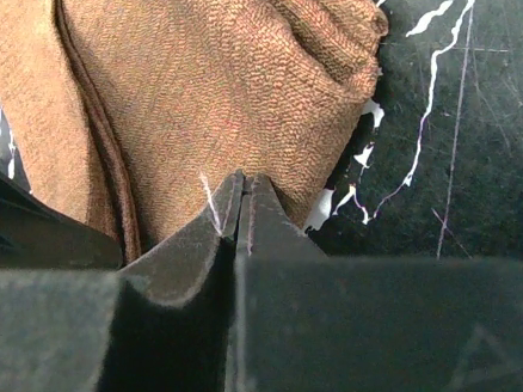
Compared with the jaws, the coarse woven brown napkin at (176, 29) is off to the left.
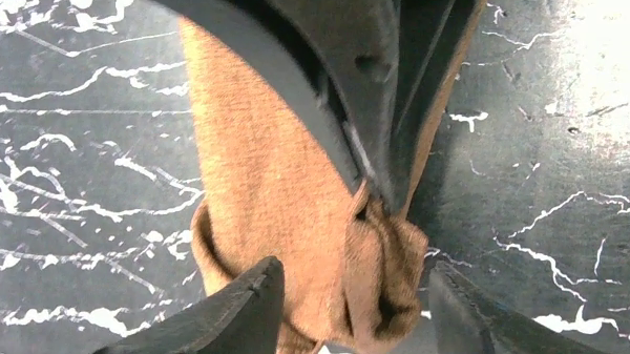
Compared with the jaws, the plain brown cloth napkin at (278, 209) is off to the left.
